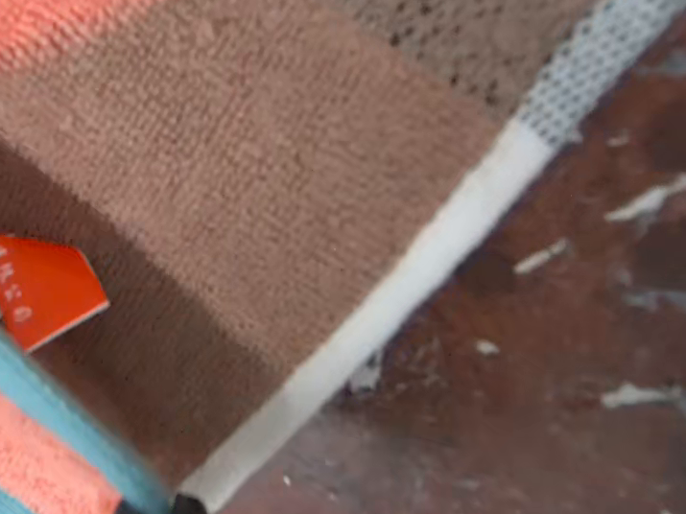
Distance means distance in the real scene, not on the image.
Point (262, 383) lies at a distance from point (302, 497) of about 0.022 m.
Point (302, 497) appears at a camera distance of 0.124 m.
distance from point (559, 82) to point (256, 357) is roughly 0.059 m
